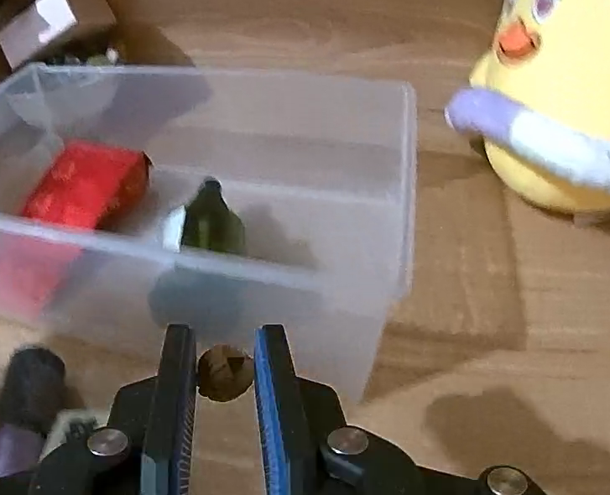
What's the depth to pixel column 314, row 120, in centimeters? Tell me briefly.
Pixel column 314, row 120 is at a depth of 30.1 cm.
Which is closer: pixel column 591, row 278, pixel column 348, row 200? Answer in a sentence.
Of pixel column 591, row 278 and pixel column 348, row 200, nearest the camera position is pixel column 591, row 278.
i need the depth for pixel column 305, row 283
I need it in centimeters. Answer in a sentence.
Looking through the camera, pixel column 305, row 283 is about 16.6 cm away.
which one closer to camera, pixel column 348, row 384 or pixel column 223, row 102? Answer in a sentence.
Comparing pixel column 348, row 384 and pixel column 223, row 102, the smaller distance from the camera belongs to pixel column 348, row 384.
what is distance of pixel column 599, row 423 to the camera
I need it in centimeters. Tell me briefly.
Pixel column 599, row 423 sits 20.0 cm from the camera.
